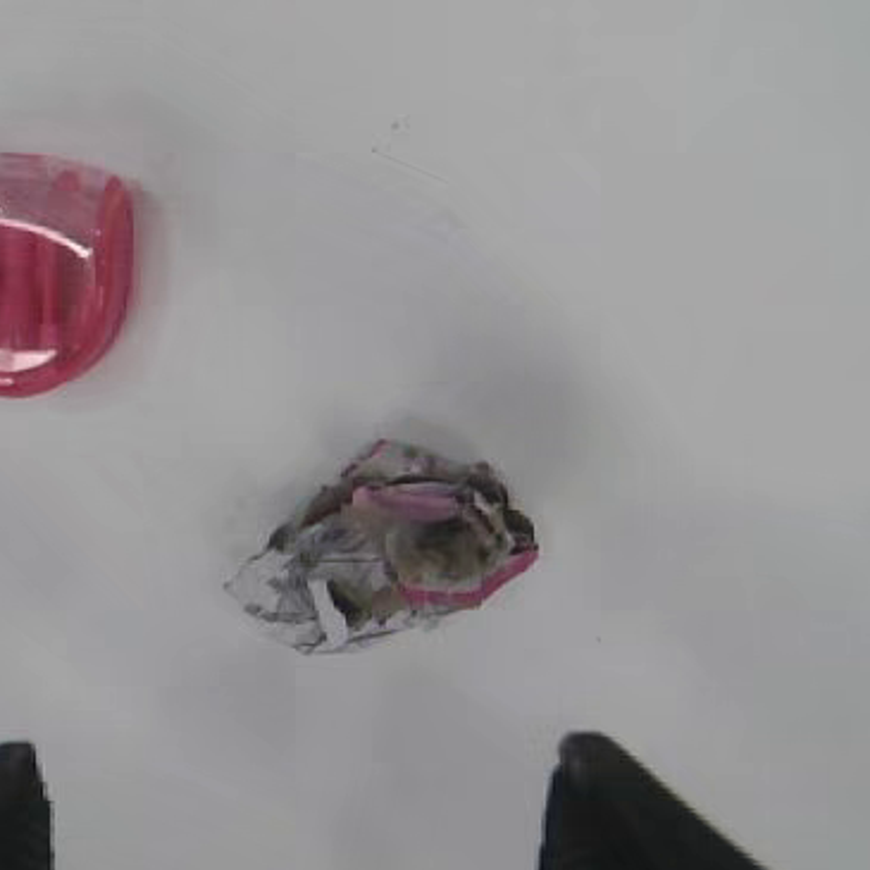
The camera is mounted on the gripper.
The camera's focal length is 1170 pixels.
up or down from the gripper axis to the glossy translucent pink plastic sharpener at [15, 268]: up
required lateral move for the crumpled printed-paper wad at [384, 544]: right
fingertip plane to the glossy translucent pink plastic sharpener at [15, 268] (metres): 0.099
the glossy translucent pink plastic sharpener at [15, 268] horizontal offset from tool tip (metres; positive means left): 0.044
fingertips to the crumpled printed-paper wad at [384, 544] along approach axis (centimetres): 7.9
